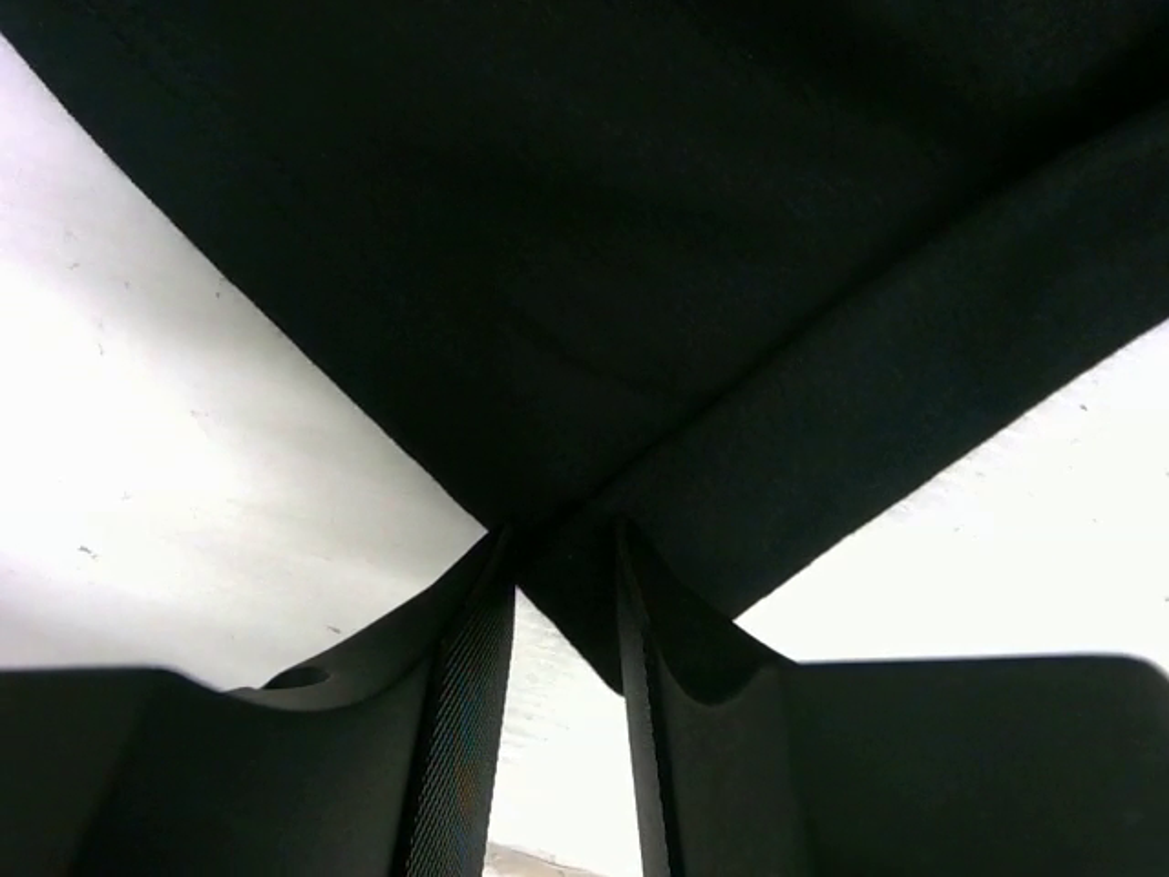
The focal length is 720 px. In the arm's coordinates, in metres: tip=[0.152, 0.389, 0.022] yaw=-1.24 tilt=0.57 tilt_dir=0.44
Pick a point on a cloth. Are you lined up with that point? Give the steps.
Cloth: at (603, 238)
Going straight down, the gripper lands at: (564, 534)
Offset right in the picture: about 0.009 m
Offset up in the picture: about 0.059 m
Picture right, in the arm's axes = (cos(yaw), sin(yaw)) = (cos(-1.24), sin(-1.24)) = (0.325, -0.946)
Picture up, in the arm's axes = (-sin(yaw), cos(yaw)) = (0.946, 0.325)
Move = offset right * picture right + offset up * picture up = 0.009 * (0.325, -0.946) + 0.059 * (0.946, 0.325) = (0.059, 0.011) m
New position = tip + move = (0.152, 0.389) + (0.059, 0.011) = (0.211, 0.400) m
Length of the move = sqrt(0.059^2 + 0.011^2) = 0.060 m
Lined up (within 0.02 m)? 0.060 >= 0.02, so no
